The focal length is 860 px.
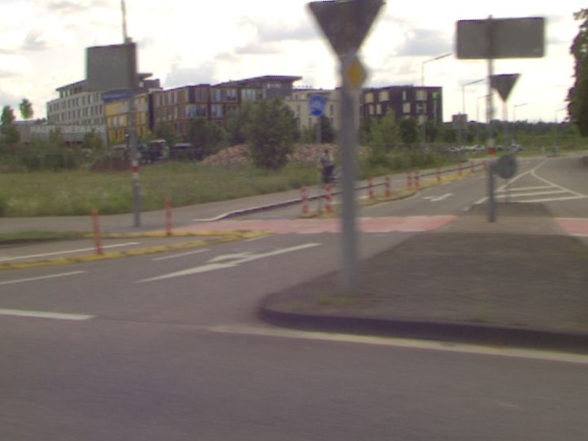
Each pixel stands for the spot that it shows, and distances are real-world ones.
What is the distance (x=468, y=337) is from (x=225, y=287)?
3.95 meters

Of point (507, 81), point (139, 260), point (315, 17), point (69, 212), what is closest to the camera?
point (315, 17)

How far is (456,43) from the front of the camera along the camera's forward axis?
60.3 feet

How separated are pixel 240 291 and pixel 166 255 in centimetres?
417

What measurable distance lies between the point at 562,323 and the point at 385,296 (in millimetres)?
1925

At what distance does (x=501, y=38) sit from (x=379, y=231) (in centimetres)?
488

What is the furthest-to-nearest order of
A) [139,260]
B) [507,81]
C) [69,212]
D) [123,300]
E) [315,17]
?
[69,212] → [507,81] → [139,260] → [123,300] → [315,17]

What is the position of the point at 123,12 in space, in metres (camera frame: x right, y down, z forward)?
(-5.27, -6.17, 26.04)

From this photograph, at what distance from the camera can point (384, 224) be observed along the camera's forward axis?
751 inches

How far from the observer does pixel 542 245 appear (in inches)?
516

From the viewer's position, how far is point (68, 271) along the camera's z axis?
12.2 m

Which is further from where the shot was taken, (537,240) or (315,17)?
(537,240)

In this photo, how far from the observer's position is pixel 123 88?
68.9ft

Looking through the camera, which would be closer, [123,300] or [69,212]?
[123,300]

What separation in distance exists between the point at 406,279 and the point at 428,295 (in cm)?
102

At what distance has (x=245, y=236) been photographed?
55.4 ft

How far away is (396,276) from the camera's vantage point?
10.0m

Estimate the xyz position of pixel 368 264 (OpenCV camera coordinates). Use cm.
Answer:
(94, 54, 1120)

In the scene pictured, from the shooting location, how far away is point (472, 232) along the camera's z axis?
1615 centimetres

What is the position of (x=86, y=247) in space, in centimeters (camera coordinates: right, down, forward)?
(-394, 49, 1609)

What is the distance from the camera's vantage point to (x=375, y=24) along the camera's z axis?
8.66 meters

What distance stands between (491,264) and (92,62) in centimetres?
1344
